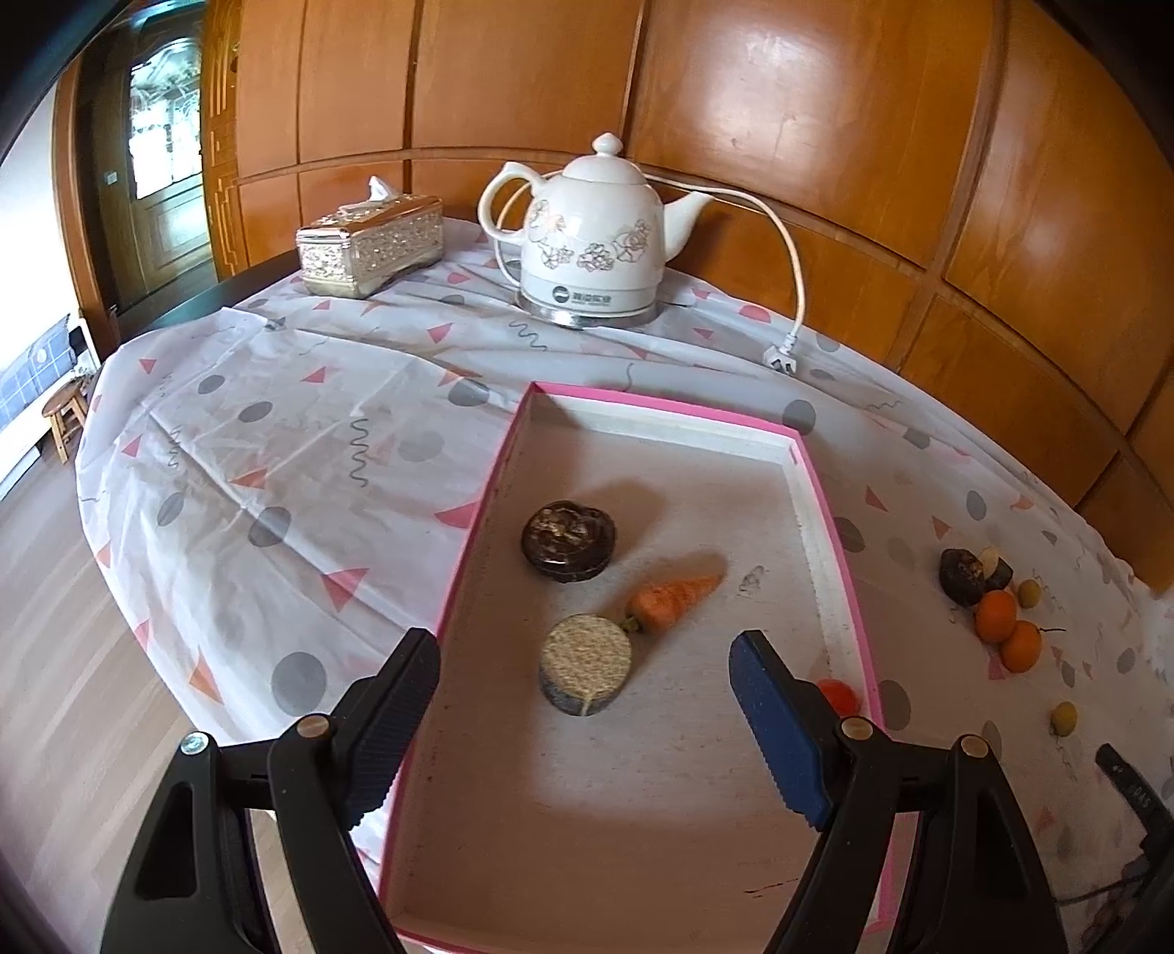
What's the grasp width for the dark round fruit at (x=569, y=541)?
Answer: 4.2 centimetres
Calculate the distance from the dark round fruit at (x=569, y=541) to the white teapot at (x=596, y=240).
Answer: 29.2 centimetres
